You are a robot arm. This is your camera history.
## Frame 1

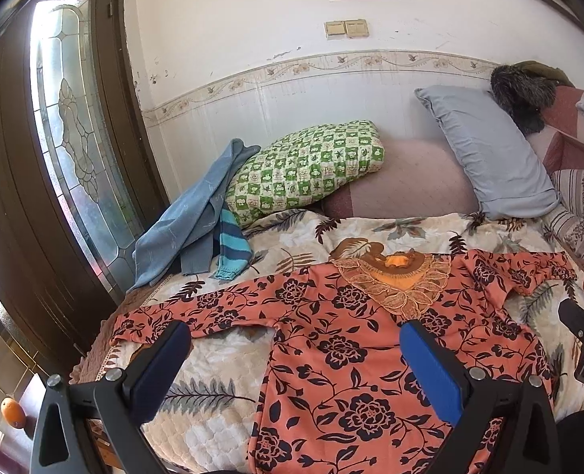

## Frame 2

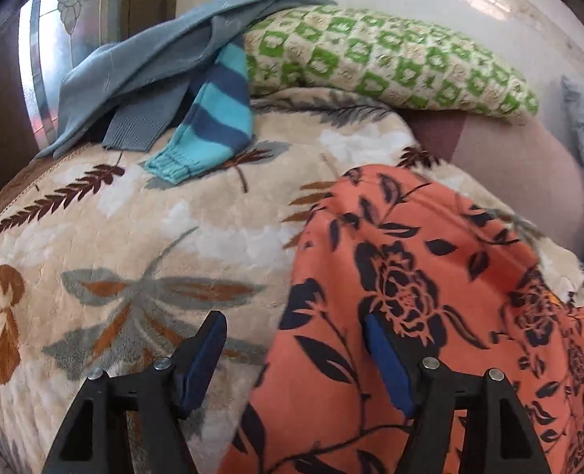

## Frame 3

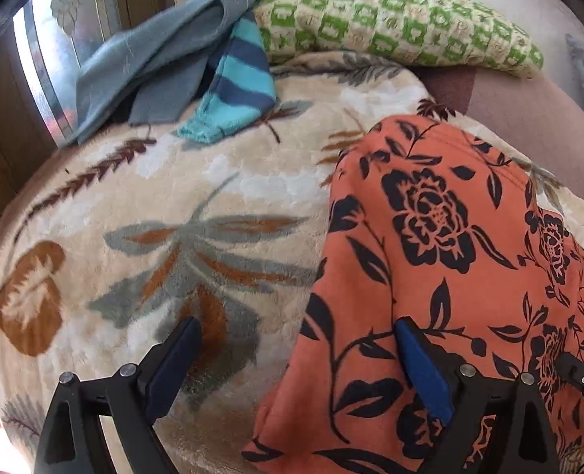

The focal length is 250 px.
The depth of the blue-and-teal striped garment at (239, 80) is 268 millimeters.
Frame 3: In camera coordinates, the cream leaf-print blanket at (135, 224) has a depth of 167 millimeters.
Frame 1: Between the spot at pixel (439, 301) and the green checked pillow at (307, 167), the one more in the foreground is the spot at pixel (439, 301).
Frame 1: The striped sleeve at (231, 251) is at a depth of 666 millimeters.
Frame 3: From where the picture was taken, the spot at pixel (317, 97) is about 274 millimeters away.
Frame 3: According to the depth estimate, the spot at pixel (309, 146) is 218 millimeters from the camera.
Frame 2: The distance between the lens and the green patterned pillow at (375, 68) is 266 millimeters.
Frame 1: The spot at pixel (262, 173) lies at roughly 735 millimeters from the camera.
